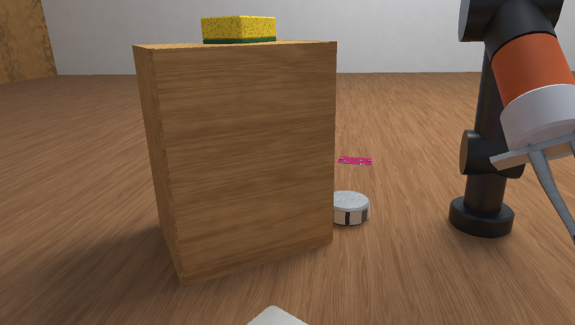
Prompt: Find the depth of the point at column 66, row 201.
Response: 78.0 cm

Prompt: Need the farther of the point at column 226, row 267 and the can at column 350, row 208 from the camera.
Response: the can at column 350, row 208

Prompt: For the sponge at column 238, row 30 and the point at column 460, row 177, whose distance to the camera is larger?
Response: the point at column 460, row 177

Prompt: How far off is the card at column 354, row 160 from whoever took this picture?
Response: 97.8 cm

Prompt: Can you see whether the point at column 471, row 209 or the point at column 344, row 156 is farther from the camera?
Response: the point at column 344, row 156

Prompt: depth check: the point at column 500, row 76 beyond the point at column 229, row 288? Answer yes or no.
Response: no

